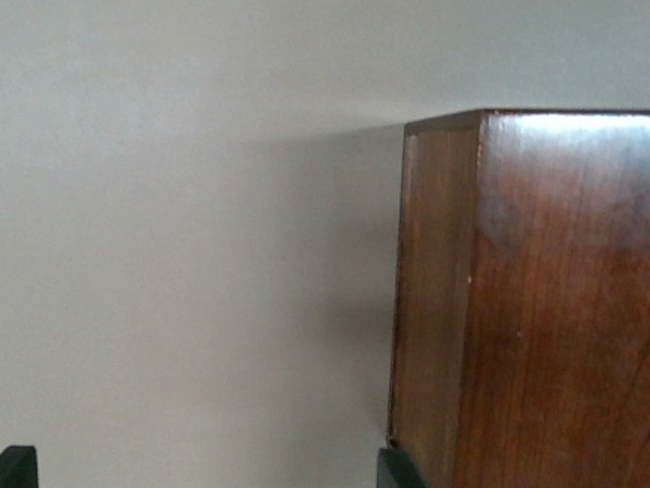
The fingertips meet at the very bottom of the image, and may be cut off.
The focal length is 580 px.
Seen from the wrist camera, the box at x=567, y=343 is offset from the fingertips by 23.4 centimeters right.
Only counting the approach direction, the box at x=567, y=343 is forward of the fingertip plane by 23.3 centimeters.
